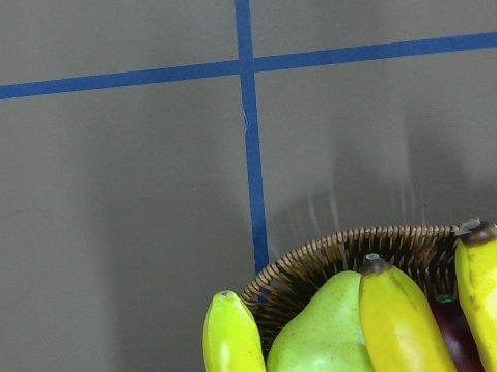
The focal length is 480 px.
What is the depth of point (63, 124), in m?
0.354
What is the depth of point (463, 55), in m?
0.318
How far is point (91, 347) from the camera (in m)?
0.353
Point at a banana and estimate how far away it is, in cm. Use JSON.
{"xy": [415, 368], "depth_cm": 22.6}
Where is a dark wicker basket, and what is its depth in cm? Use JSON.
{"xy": [283, 287], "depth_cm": 30.8}
